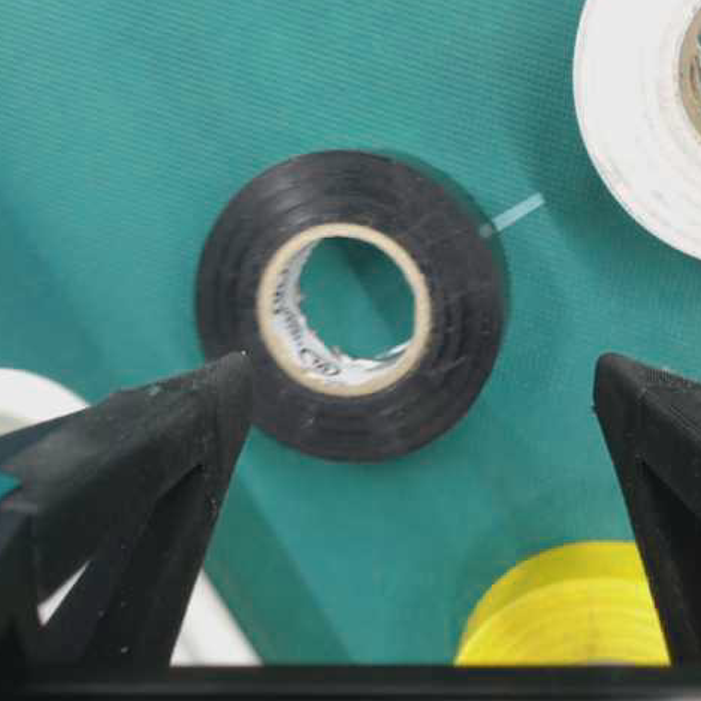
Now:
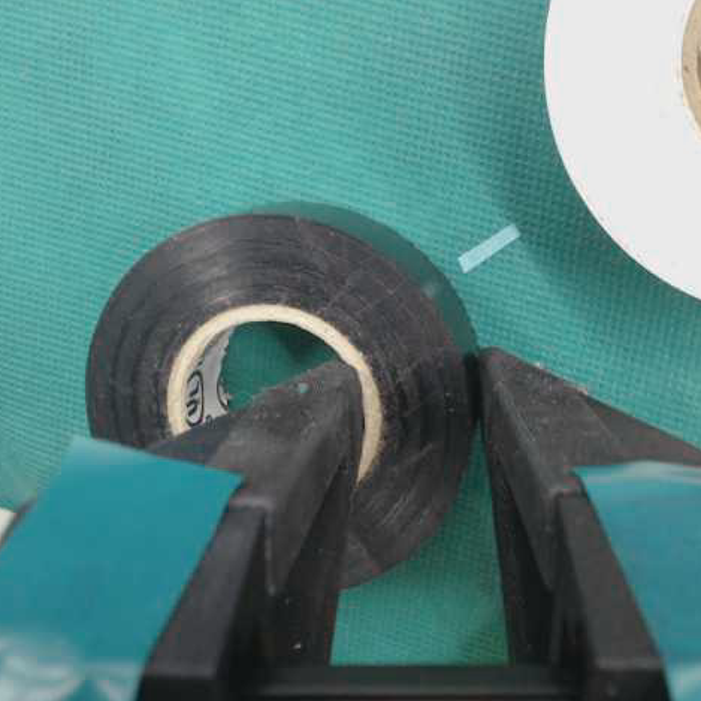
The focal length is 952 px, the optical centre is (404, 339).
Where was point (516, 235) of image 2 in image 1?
[541, 202]
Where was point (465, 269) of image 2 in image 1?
[499, 228]
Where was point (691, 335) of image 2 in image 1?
[677, 286]
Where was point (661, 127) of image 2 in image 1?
[660, 119]
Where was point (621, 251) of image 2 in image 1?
[624, 217]
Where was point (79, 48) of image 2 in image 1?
[195, 38]
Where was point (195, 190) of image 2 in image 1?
[283, 157]
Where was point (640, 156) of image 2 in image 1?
[643, 140]
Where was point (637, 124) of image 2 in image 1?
[641, 116]
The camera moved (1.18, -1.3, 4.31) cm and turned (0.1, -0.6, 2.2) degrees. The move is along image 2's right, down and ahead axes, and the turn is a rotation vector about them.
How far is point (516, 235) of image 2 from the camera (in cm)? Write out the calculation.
Same point in image 1: (541, 202)
Lens distortion: small
With the camera's turn undone = (541, 202) rotated by (-0.1, 0.6, -2.2) degrees = (546, 198)
Parallax in y = 198 − 235 = -37 px
Pixels from centre = 198 − 339 = -141 px
Depth = (focal length × move down − pixels from centre × move ahead) ÷ parallax = (952 × (-1.3) − (-141) × 4.31) ÷ (-37) = (-1237.6 − (-607.71)) ÷ (-37) = -629.89 ÷ (-37) = 17.0 cm
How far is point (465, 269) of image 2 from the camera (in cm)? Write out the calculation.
Same point in image 1: (499, 228)
Lens distortion: small
With the camera's turn undone = (499, 228) rotated by (-0.1, 0.6, -2.2) degrees = (505, 226)
Parallax in y = 226 − 269 = -43 px
Pixels from centre = 226 − 339 = -113 px
Depth = (focal length × move down − pixels from centre × move ahead) ÷ parallax = (952 × (-1.3) − (-113) × 4.31) ÷ (-43) = (-1237.6 − (-487.03)) ÷ (-43) = -750.57 ÷ (-43) = 17.5 cm
